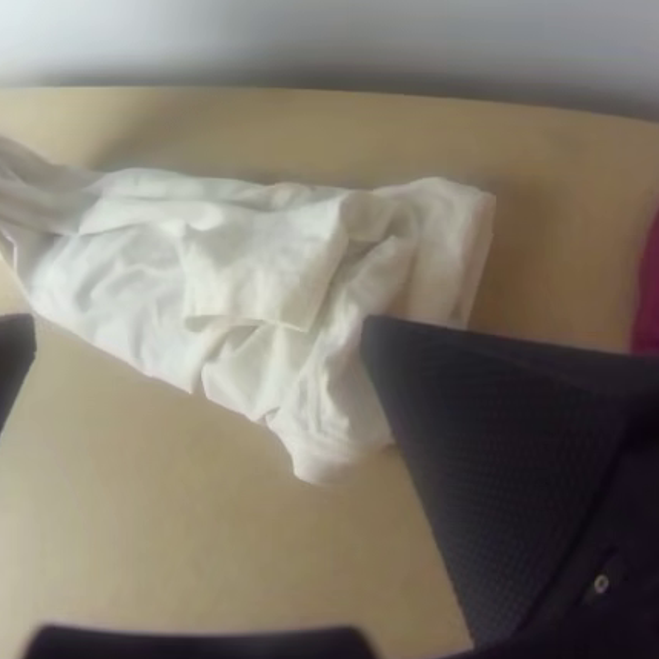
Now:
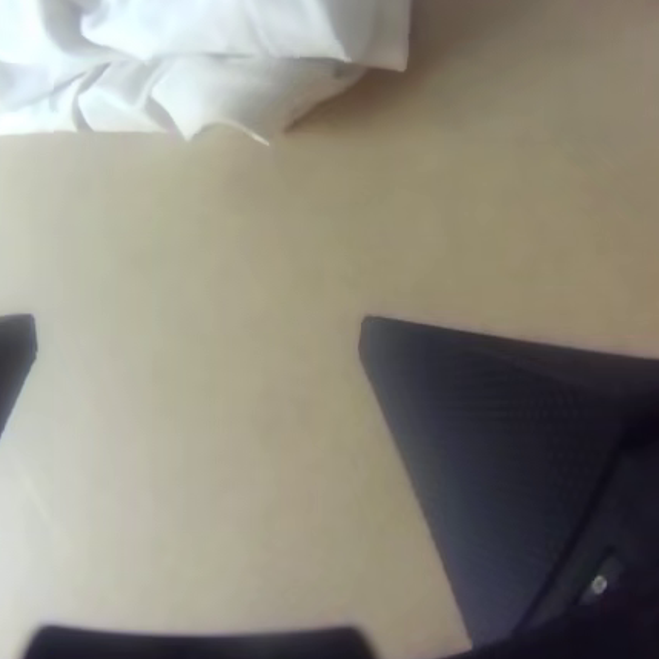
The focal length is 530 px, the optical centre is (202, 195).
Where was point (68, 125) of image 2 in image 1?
[187, 390]
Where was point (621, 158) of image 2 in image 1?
hidden
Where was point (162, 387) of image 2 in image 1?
[235, 598]
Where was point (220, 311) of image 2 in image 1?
[285, 564]
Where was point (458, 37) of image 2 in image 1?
hidden
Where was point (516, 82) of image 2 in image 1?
hidden
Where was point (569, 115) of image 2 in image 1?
hidden
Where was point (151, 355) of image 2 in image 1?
[231, 577]
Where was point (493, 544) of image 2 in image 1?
on the gripper
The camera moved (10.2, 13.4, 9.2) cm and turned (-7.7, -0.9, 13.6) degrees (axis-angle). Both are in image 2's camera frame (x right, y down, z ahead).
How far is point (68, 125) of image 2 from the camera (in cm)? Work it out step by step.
Same point in image 1: (187, 390)
Lens distortion: too large to triangulate
Estimated depth ≈ 30.2 cm
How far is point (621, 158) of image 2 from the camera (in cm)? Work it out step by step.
Same point in image 1: hidden, so can't triangulate
Estimated depth ≈ 15.0 cm
